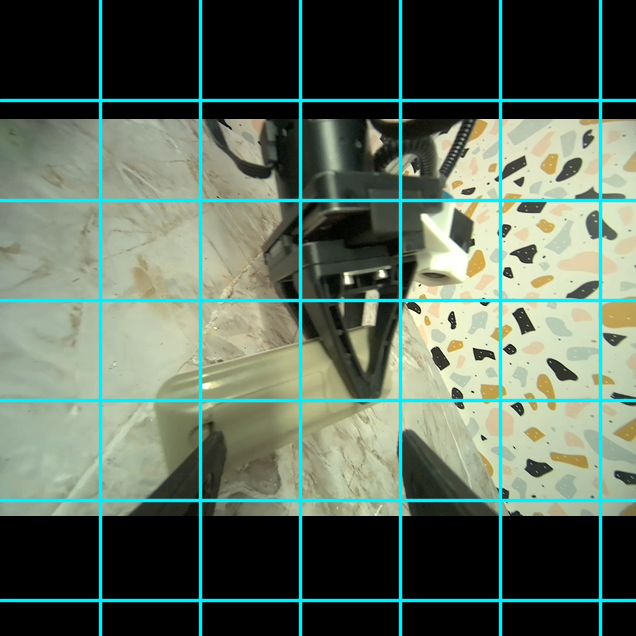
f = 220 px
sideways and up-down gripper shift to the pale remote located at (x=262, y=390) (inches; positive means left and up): [0.9, 0.4]
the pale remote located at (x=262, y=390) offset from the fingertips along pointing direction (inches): 0.7
